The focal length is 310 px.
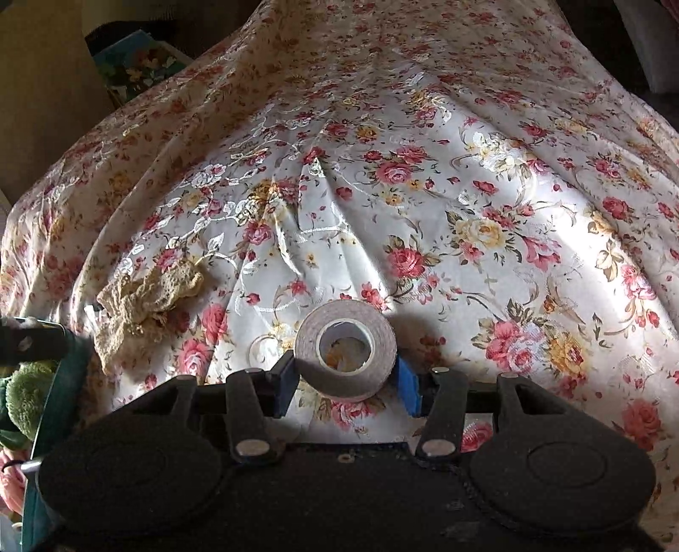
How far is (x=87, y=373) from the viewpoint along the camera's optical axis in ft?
0.646

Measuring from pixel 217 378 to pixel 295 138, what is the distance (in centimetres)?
24.2

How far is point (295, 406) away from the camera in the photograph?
0.159 m

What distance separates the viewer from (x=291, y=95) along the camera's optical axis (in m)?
0.406

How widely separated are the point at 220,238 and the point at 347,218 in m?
0.106

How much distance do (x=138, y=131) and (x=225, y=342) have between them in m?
0.330

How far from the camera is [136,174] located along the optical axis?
12.21 inches

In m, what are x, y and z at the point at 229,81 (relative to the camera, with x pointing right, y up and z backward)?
(-0.174, 0.289, -0.374)

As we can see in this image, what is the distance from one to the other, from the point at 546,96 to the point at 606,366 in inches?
13.51

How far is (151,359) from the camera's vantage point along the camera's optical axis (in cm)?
19.9

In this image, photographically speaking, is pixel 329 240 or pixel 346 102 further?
pixel 346 102

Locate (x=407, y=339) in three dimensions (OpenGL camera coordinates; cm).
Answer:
(3.1, -3.2, -16.0)

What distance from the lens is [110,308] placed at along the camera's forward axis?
0.641 feet

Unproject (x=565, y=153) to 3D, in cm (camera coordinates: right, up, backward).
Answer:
(18.5, 10.7, -20.7)

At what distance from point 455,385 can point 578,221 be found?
14.0cm

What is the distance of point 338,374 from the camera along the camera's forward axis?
0.124 metres

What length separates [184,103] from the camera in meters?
0.363

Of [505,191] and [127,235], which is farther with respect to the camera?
[127,235]

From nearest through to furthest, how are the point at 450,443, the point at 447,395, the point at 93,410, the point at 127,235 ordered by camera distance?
the point at 450,443
the point at 447,395
the point at 93,410
the point at 127,235

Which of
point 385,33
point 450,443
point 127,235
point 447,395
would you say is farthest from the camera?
point 385,33

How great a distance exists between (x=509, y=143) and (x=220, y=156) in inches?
11.66

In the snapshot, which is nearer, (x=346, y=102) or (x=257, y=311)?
(x=257, y=311)

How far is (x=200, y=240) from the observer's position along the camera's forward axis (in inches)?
9.52
